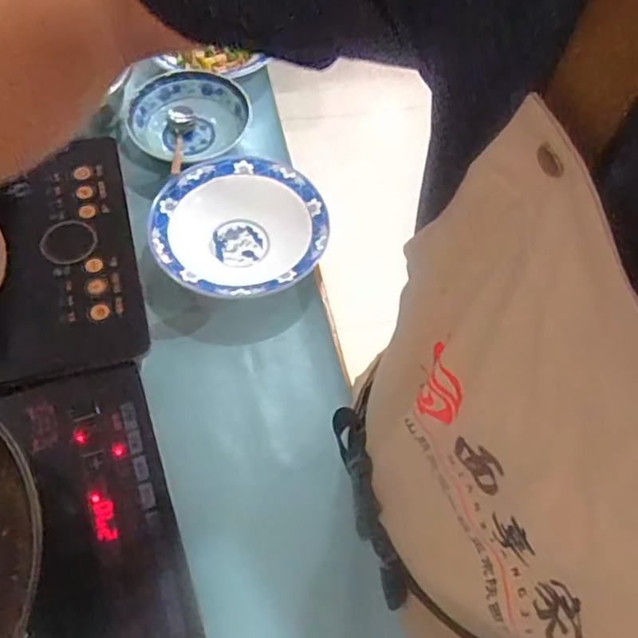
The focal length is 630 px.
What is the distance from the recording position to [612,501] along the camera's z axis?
24.7 cm

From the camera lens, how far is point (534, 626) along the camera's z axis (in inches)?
12.07

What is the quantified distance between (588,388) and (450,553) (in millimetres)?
177

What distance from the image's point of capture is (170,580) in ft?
1.822

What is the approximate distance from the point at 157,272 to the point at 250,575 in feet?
1.256

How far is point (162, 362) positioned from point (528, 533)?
0.528 m

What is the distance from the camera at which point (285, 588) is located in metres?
0.630

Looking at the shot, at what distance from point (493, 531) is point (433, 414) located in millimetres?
67

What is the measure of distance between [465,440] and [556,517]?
6.0 cm

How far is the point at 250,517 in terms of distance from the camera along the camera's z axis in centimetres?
65.9

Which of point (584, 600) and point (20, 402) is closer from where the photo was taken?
point (584, 600)

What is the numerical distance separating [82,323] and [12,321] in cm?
7.3

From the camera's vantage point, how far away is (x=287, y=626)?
2.006 feet

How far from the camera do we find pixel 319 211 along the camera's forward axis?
0.817 meters

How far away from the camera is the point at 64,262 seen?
715 millimetres

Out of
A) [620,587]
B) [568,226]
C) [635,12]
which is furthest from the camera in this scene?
[620,587]

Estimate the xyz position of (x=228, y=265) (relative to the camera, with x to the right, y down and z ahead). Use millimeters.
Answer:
(-118, -70, 818)

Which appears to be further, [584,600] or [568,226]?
[584,600]

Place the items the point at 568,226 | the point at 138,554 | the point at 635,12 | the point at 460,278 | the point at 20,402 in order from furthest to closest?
the point at 20,402, the point at 138,554, the point at 460,278, the point at 568,226, the point at 635,12

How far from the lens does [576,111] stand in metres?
0.216

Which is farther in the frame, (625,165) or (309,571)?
(309,571)

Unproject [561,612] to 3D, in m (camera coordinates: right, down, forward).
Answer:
(0.113, 0.137, 0.293)

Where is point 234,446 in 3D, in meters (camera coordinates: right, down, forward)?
(-0.095, 0.144, 0.703)
